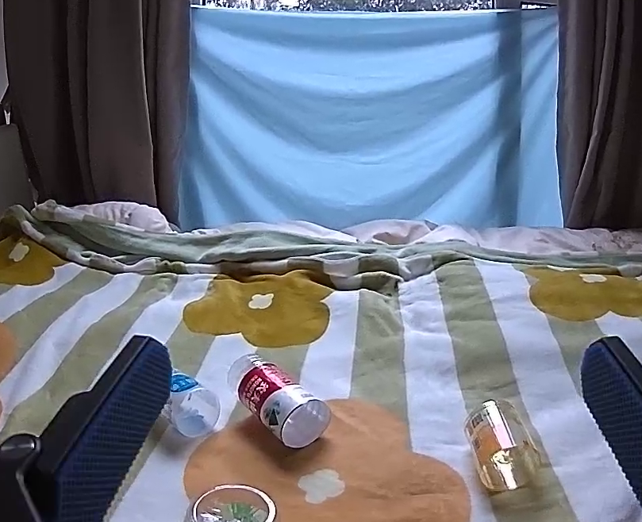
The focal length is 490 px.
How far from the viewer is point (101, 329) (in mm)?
705

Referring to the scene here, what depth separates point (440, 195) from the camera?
1311 mm

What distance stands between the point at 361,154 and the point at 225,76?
1.440ft

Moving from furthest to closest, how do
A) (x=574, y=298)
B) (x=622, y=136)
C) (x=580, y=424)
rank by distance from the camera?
(x=622, y=136)
(x=574, y=298)
(x=580, y=424)

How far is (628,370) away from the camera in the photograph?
0.088 m

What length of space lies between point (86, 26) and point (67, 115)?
25.4 cm

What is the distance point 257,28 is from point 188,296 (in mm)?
799

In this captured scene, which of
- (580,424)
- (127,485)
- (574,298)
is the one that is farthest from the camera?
(574,298)

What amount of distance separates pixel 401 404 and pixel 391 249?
1.381 feet

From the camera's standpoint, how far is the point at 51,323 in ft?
2.274

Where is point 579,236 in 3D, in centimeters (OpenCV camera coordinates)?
(59.4, -4.6, 101.4)

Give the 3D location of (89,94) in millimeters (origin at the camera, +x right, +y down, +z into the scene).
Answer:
(-605, -405, 1098)

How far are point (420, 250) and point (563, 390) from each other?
0.424 meters

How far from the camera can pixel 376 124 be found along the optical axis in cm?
127.0

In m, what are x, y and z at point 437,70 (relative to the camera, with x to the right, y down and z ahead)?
(0.309, -0.509, 1.209)

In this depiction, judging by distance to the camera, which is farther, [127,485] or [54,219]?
[54,219]

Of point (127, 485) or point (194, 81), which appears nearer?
point (127, 485)

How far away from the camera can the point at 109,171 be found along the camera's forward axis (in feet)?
3.824

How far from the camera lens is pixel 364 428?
52.4 centimetres

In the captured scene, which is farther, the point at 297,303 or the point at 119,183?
the point at 119,183

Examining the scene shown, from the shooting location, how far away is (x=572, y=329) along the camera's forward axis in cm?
62.1

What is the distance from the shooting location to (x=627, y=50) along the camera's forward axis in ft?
3.043

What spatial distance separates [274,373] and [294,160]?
2.881 feet
